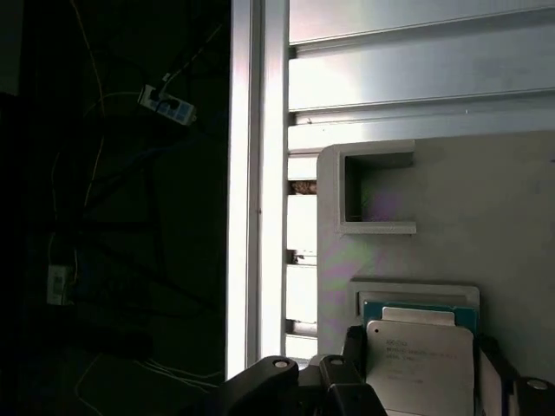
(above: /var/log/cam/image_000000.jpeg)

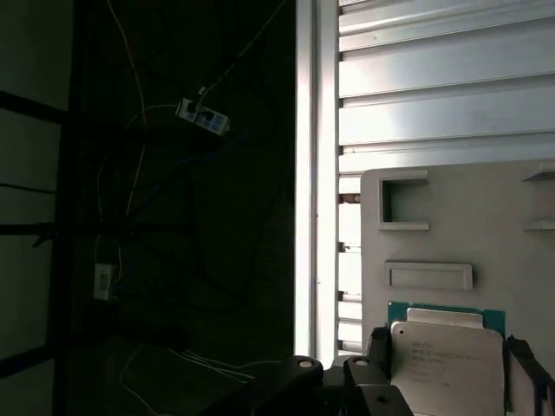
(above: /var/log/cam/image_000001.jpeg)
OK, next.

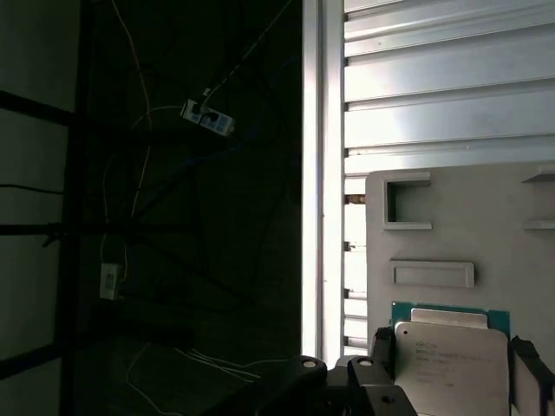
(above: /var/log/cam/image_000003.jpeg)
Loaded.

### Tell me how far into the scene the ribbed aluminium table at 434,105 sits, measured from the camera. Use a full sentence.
The ribbed aluminium table at 434,105 sits 24.1 cm from the camera.

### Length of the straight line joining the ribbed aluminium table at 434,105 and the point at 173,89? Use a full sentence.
Measured in 3D, the distance from the ribbed aluminium table at 434,105 to the point at 173,89 is 116.6 cm.

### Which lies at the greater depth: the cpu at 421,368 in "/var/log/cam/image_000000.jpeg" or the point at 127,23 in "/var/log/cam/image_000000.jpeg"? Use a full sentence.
Given the cpu at 421,368 in "/var/log/cam/image_000000.jpeg" and the point at 127,23 in "/var/log/cam/image_000000.jpeg", the farther one from the lens is the point at 127,23 in "/var/log/cam/image_000000.jpeg".

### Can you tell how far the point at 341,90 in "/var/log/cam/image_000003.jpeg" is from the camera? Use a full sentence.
The distance from the camera to the point at 341,90 in "/var/log/cam/image_000003.jpeg" comes out to 26.9 cm.

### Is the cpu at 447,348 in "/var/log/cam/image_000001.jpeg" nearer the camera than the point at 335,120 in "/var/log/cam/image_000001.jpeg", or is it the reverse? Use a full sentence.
The nearer to the camera, of the cpu at 447,348 in "/var/log/cam/image_000001.jpeg" and the point at 335,120 in "/var/log/cam/image_000001.jpeg", is the cpu at 447,348 in "/var/log/cam/image_000001.jpeg".

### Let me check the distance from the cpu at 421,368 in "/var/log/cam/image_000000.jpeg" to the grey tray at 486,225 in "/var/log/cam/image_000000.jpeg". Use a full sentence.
distance from the cpu at 421,368 in "/var/log/cam/image_000000.jpeg" to the grey tray at 486,225 in "/var/log/cam/image_000000.jpeg" is roughly 6.5 cm

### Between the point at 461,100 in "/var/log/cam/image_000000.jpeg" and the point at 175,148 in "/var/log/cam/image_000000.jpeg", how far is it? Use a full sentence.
The distance from the point at 175,148 in "/var/log/cam/image_000000.jpeg" to the point at 461,100 in "/var/log/cam/image_000000.jpeg" is 104.7 cm.

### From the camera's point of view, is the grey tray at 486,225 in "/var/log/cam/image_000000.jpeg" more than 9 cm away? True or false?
true

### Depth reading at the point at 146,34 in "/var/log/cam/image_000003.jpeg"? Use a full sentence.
The camera sees the point at 146,34 in "/var/log/cam/image_000003.jpeg" at a depth of 129.2 cm.

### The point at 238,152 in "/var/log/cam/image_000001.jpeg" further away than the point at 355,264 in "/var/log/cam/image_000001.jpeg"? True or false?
true

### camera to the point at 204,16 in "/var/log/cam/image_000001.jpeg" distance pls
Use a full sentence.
Looking through the camera, the point at 204,16 in "/var/log/cam/image_000001.jpeg" is about 121.3 cm away.

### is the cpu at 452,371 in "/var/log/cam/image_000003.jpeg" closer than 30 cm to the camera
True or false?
true

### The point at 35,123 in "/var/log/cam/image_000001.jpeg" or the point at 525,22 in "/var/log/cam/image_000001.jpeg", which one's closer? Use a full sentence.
Of the point at 35,123 in "/var/log/cam/image_000001.jpeg" and the point at 525,22 in "/var/log/cam/image_000001.jpeg", the one nearer the lens is the point at 525,22 in "/var/log/cam/image_000001.jpeg".

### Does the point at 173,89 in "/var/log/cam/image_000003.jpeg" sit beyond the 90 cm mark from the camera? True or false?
true

